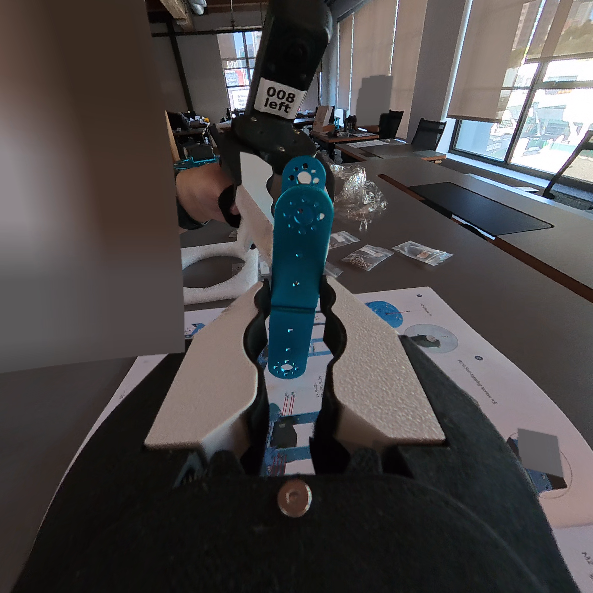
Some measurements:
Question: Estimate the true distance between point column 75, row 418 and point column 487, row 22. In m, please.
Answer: Roughly 5.603 m in a straight line.

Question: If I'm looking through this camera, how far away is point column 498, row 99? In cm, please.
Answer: Looks like 366.2 cm.

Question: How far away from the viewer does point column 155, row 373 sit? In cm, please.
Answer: Around 8.1 cm.

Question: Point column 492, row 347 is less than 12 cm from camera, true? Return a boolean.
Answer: false

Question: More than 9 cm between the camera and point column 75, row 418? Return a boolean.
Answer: true

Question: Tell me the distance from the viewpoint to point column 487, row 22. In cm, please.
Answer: 363.1 cm.

